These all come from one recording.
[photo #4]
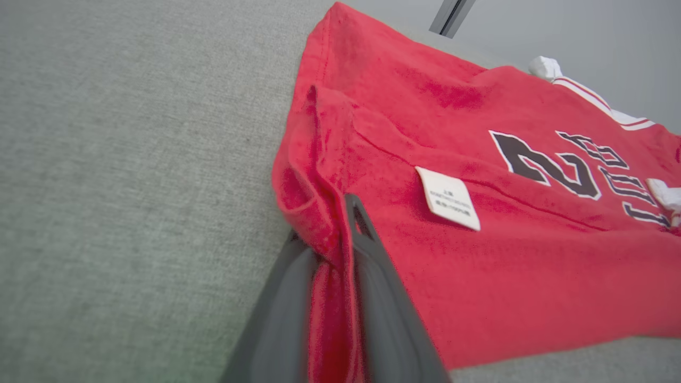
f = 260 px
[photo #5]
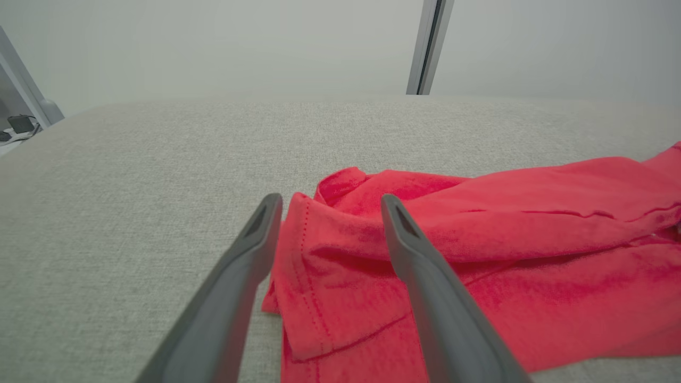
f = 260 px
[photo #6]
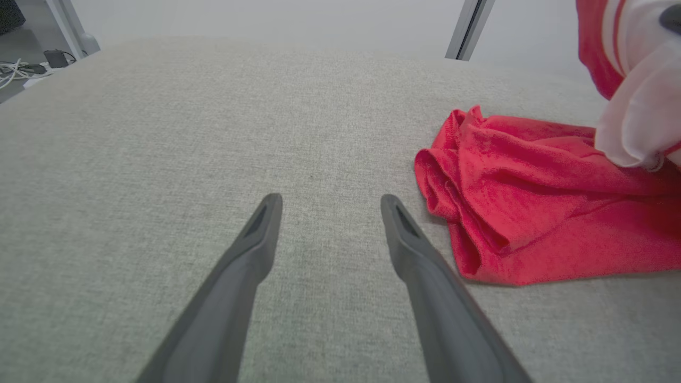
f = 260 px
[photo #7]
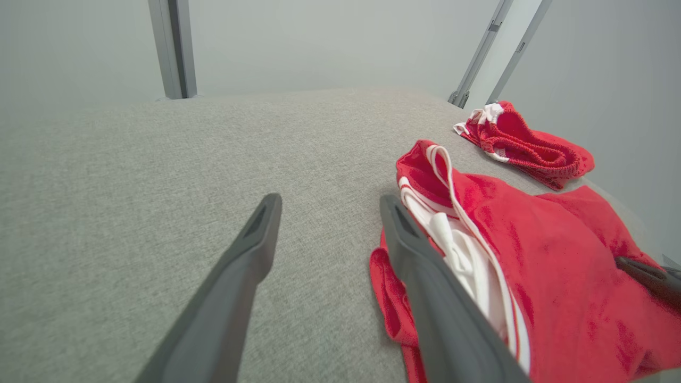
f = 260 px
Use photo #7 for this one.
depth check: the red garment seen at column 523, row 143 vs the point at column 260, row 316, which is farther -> red garment seen at column 523, row 143
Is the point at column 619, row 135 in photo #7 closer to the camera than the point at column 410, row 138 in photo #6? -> no
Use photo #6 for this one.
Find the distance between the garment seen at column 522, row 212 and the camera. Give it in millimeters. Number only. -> 137
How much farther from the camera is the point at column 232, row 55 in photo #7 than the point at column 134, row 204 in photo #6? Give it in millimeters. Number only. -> 425
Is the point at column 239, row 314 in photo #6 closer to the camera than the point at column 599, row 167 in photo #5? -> yes
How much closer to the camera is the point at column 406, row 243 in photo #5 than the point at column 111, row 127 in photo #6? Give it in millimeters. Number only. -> 118
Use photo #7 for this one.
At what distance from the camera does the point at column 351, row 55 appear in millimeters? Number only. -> 739
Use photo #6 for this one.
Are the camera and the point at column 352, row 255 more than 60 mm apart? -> yes
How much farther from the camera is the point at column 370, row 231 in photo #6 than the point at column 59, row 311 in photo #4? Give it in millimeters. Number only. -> 74
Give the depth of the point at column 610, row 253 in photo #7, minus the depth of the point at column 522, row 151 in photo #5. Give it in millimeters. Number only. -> -65
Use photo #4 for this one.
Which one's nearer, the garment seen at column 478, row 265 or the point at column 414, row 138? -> garment seen at column 478, row 265
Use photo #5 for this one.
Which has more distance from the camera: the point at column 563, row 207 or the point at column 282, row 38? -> point at column 282, row 38
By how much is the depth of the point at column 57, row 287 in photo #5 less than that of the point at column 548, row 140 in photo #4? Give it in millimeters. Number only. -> 54
